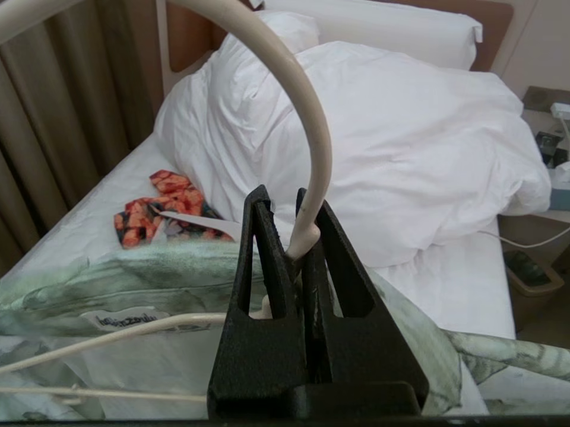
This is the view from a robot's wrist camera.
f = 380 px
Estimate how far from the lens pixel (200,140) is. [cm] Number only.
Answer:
107
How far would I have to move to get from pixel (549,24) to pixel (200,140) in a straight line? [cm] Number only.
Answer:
125
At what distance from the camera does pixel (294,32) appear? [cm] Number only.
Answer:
105
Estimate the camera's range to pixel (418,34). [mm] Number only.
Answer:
1255
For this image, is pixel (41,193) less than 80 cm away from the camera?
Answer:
nope
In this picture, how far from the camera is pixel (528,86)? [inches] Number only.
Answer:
58
